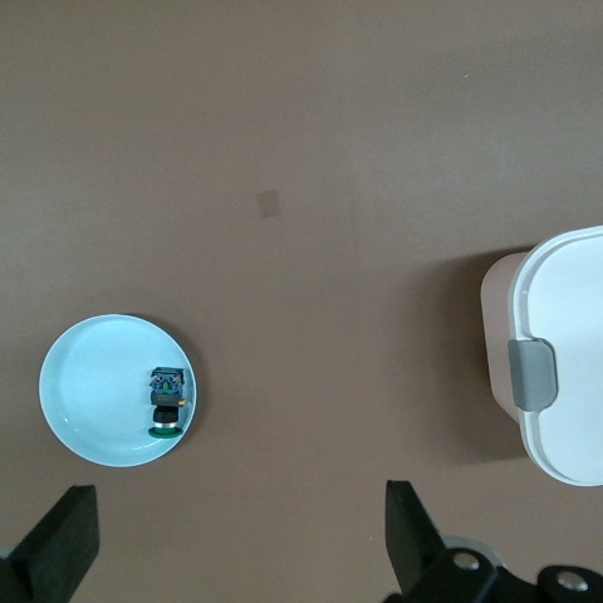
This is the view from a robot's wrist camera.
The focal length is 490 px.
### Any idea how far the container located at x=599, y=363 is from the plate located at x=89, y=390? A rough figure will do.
Roughly 21 in in a straight line.

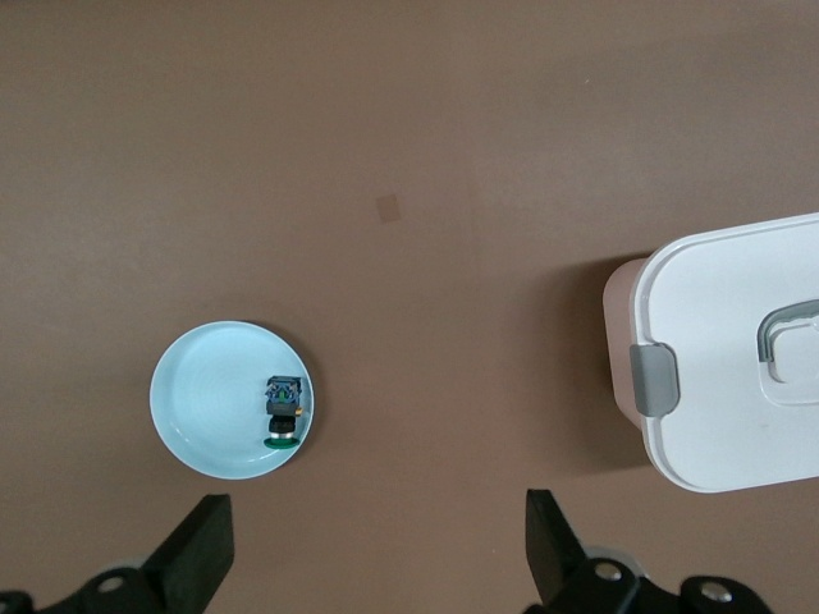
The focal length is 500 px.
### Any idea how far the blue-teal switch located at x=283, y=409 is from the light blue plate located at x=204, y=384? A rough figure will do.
Roughly 4 in in a straight line.

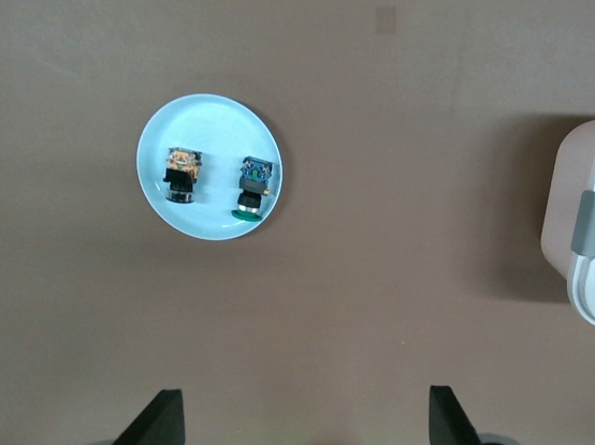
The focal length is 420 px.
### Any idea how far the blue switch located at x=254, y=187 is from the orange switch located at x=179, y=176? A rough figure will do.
Roughly 4 in in a straight line.

